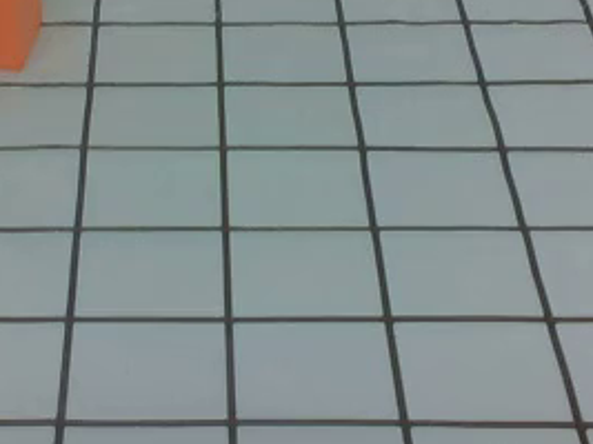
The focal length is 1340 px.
Tell me if the point at (x=23, y=402) is nearer to the camera than 0.8m. (yes/no)
yes
Tell me if the point at (x=403, y=238) is nearer to the camera than 0.3m. (yes/no)
no
Tell me if the point at (x=205, y=72) is nearer to the camera than 0.3m. (yes/no)
no
Tell me if the point at (x=223, y=76) is nearer to the camera than 1.2m. (yes/no)
yes
Tell me if the point at (x=471, y=89) is nearer to the camera than 0.7m. (yes/no)
yes
Tell me if the point at (x=514, y=58) is nearer to the camera than 1m. (yes/no)
yes
What's the depth of the point at (x=505, y=276) in this frame, in m?
about 0.416m
Calculate the distance from the point at (x=23, y=402) to the point at (x=505, y=276). Report lengths in m.
about 0.150m
